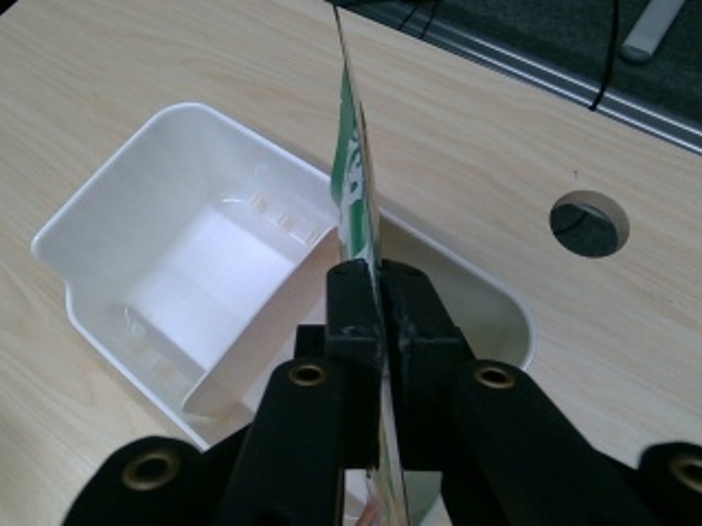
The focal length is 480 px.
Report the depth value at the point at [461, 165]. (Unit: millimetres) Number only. 347
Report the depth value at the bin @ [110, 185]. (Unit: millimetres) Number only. 261
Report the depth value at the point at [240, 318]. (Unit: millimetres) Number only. 313
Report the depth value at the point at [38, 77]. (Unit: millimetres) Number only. 408
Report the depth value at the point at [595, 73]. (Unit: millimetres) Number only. 1201
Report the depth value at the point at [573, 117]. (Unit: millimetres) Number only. 355
